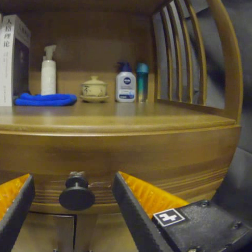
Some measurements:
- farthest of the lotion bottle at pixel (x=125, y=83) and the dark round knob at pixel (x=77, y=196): lotion bottle
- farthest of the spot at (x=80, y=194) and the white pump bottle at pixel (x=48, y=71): white pump bottle at pixel (x=48, y=71)
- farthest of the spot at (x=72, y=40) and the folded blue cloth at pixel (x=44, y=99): spot at (x=72, y=40)
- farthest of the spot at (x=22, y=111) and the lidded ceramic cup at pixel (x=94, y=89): lidded ceramic cup at pixel (x=94, y=89)
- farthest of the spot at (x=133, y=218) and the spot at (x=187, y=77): spot at (x=187, y=77)
